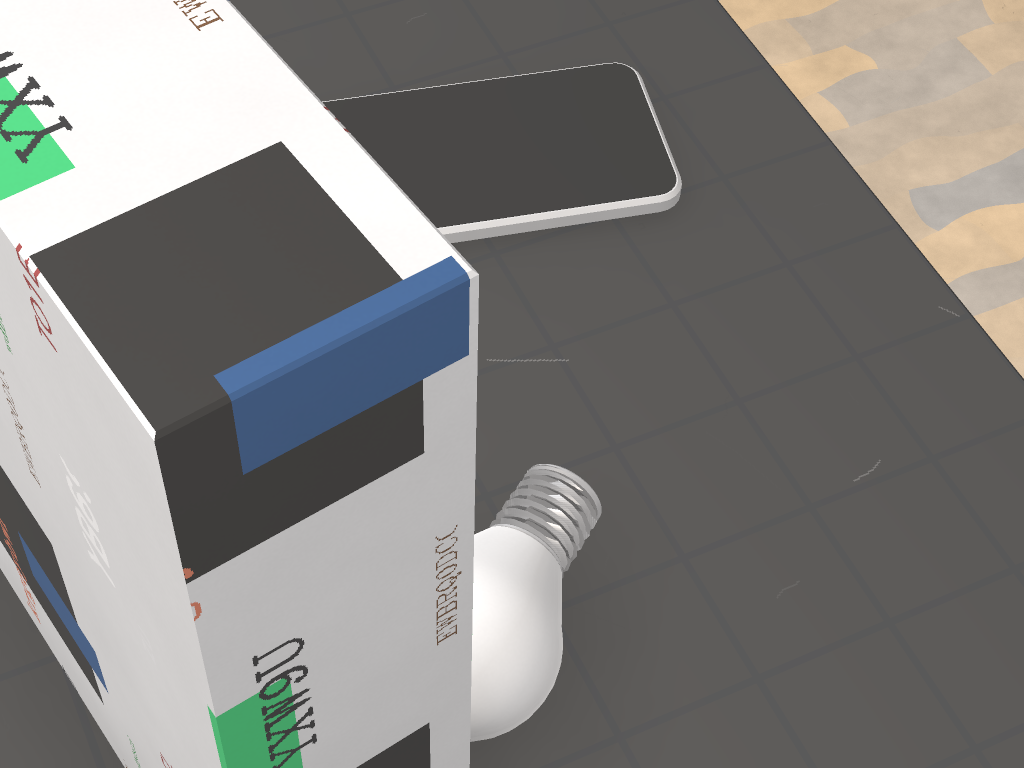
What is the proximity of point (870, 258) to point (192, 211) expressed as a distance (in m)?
0.381

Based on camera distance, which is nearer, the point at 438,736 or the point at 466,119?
the point at 438,736

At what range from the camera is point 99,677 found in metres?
0.446

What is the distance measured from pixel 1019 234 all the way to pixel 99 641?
1532mm

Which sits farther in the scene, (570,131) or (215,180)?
(570,131)

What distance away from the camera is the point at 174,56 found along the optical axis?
0.303 meters

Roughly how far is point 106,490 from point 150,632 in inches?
1.71

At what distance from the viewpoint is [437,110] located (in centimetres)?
64.7

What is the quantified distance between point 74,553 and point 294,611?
0.087 m

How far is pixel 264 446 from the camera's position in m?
0.272

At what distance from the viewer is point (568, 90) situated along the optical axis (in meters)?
0.655

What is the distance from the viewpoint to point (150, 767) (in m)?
0.443

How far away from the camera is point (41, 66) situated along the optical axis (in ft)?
0.986

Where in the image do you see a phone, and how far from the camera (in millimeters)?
(521,149), 636 millimeters

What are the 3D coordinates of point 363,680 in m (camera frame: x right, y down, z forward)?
(-0.029, 0.058, 0.348)

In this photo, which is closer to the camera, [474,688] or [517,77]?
[474,688]

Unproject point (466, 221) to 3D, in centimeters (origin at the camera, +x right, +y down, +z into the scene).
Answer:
(-1.6, -5.6, 61.4)

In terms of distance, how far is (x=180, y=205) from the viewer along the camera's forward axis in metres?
0.282
